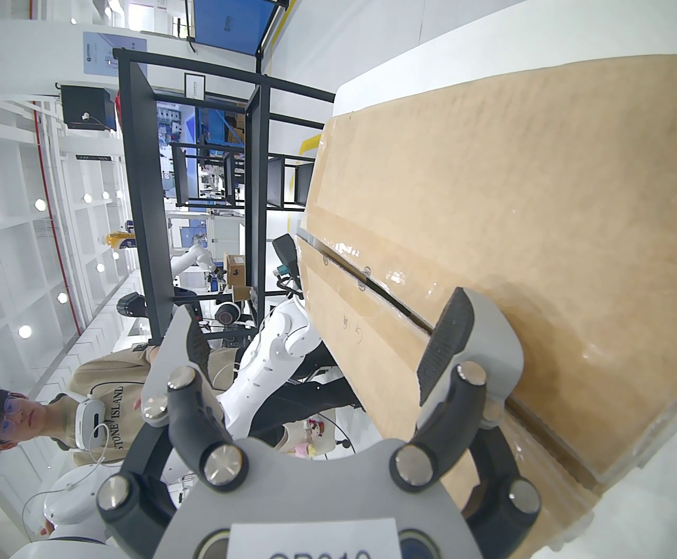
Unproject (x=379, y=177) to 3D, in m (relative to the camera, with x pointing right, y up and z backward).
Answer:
(0.037, 0.075, -0.185)

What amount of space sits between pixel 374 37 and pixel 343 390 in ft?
6.156

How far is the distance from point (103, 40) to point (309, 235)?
4.521m

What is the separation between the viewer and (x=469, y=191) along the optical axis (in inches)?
4.71

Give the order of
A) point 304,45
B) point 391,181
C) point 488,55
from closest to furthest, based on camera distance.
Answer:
point 391,181, point 488,55, point 304,45

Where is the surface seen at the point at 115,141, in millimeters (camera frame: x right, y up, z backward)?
(-3279, 2174, -3804)

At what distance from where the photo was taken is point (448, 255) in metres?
0.122

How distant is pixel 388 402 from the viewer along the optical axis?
0.187 m

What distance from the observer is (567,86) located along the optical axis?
82 millimetres

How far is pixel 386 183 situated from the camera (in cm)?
17.6

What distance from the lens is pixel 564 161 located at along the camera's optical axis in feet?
0.273

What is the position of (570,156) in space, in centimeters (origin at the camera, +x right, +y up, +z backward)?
(8.4, 4.3, -8.1)

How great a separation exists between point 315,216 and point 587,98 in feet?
0.769

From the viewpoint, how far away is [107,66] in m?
2.830

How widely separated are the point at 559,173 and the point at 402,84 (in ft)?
1.380

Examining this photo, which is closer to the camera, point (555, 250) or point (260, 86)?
point (555, 250)

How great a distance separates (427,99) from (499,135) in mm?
59

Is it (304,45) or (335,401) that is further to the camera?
(304,45)

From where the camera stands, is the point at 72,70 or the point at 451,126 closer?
the point at 451,126

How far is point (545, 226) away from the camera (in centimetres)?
8.8

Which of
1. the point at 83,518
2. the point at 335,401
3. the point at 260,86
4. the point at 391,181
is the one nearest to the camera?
the point at 391,181

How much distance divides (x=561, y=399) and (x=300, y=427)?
4.431 ft

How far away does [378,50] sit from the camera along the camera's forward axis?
53.07 inches
